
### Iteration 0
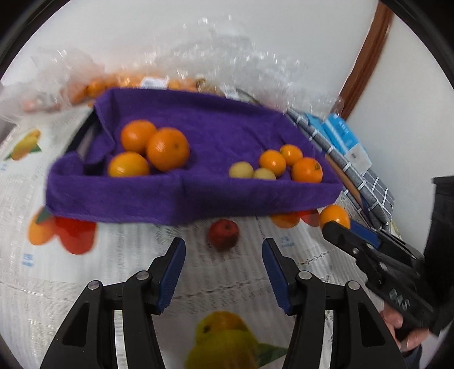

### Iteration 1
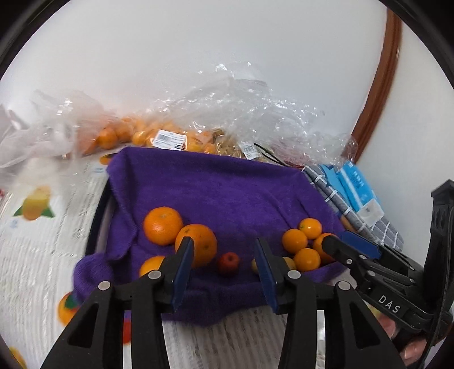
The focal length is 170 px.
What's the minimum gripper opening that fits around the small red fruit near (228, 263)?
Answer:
2.1cm
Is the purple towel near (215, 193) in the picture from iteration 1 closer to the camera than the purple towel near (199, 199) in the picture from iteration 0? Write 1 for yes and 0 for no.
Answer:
0
